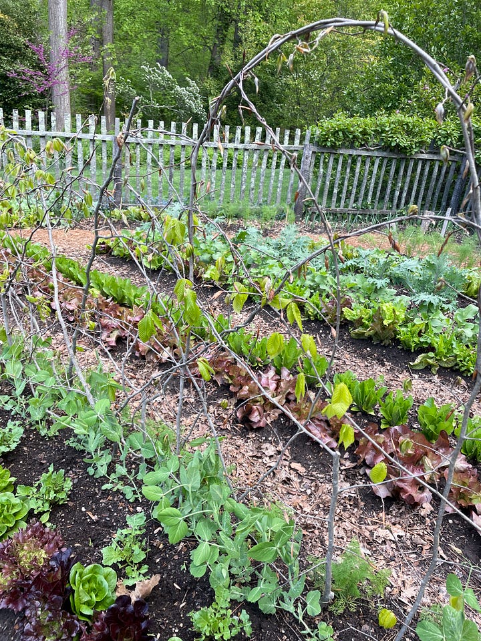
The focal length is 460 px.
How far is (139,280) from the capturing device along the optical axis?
537cm

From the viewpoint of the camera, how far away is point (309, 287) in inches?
187

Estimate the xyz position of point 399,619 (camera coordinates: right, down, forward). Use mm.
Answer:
(662, 1244, 1930)

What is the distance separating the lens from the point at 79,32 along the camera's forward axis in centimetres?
1422

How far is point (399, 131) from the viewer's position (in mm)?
9195

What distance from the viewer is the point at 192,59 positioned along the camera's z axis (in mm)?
23328

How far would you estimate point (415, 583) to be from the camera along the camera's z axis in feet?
7.07

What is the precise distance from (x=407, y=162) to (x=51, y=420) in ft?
32.7

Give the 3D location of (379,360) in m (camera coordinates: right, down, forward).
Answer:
(1.17, 0.34, 3.94)

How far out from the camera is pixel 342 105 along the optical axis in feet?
44.4

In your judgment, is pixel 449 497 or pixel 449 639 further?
pixel 449 497

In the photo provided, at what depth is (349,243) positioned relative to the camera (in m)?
7.38

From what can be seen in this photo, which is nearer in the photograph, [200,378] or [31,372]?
[31,372]

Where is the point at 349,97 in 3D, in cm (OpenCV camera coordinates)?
(286, -582, 1215)

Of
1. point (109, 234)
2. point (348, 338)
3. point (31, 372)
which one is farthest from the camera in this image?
point (109, 234)

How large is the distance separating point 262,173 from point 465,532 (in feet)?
25.3

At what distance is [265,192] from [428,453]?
34.4 ft

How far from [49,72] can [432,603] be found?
13.0 m

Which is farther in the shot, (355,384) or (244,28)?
(244,28)

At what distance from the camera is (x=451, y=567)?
2.26 metres

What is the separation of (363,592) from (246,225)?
6.33 metres

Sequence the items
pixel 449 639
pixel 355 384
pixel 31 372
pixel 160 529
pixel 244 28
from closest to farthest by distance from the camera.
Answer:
pixel 449 639 < pixel 160 529 < pixel 31 372 < pixel 355 384 < pixel 244 28

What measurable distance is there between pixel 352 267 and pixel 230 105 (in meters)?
15.8
